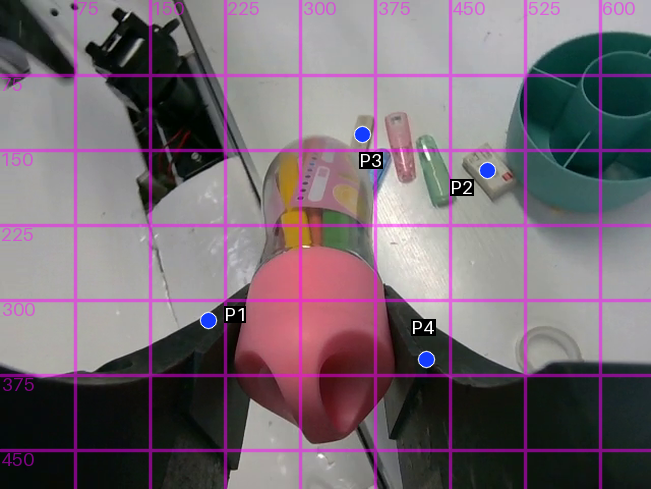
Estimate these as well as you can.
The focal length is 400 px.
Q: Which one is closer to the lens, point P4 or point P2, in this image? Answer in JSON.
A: {"result": "point P4"}
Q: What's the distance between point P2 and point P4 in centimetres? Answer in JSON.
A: {"result_cm": 38.3}
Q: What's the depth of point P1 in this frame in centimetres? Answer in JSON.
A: {"result_cm": 10.3}
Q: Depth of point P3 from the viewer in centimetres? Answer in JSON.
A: {"result_cm": 47.5}
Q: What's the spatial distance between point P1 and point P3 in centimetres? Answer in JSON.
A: {"result_cm": 40.5}
